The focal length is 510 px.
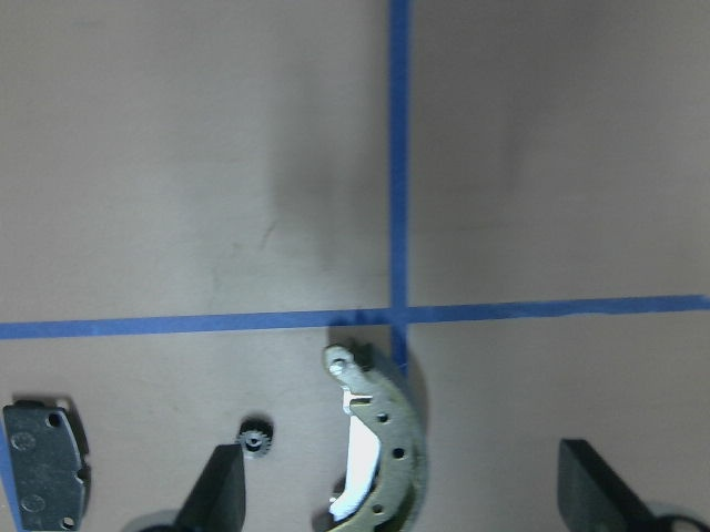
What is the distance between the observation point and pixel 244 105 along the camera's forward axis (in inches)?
9.99

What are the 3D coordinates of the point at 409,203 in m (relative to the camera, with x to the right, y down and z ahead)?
(0.027, -0.034, 0.272)

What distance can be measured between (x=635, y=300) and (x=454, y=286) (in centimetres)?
10.5

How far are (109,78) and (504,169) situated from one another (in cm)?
20.1

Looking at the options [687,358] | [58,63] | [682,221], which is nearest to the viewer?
[58,63]

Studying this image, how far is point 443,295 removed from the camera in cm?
28.9

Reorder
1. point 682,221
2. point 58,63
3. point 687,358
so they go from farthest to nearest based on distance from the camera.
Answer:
point 687,358, point 682,221, point 58,63

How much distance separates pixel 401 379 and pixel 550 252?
109 mm

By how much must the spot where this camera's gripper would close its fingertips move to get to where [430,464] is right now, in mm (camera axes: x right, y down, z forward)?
(34, 67, 165)

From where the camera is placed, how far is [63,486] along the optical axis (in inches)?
12.21

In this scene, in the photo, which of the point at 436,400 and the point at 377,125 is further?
the point at 436,400

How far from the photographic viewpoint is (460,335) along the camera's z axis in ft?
0.97

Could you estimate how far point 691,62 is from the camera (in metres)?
0.25

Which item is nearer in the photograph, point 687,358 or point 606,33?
point 606,33

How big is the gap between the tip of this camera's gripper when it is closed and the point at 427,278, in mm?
138

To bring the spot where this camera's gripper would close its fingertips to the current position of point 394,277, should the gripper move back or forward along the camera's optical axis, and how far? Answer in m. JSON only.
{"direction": "forward", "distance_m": 0.125}

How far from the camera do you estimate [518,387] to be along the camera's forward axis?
0.31m

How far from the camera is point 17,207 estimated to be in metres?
0.27

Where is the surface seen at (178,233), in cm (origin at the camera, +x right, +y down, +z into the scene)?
(-9.5, -1.9, 27.3)

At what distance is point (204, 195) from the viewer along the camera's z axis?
267 mm

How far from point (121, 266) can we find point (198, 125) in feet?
0.29

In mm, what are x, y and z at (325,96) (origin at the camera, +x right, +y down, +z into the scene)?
(-16, -84, 254)

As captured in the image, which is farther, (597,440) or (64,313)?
(597,440)

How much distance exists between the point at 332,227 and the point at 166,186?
0.09m

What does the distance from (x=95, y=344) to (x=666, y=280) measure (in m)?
0.33

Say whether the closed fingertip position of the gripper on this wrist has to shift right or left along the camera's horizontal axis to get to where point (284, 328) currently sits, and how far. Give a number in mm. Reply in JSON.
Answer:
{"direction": "left", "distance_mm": 54}

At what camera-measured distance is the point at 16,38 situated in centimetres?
24.1
